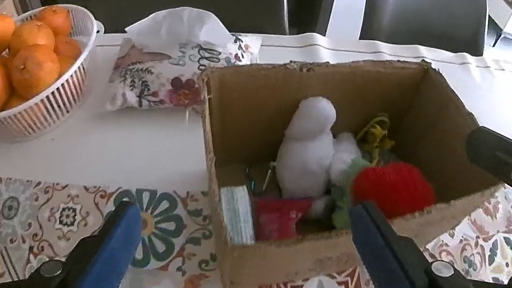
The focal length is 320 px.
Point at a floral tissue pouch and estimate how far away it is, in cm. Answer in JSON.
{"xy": [145, 79], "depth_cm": 38.5}
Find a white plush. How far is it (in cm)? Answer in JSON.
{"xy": [305, 153], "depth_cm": 29.5}
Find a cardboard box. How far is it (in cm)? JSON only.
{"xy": [251, 100], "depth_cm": 28.2}
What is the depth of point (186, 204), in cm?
33.8
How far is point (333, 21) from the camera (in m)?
1.456
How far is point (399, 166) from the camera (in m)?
0.243
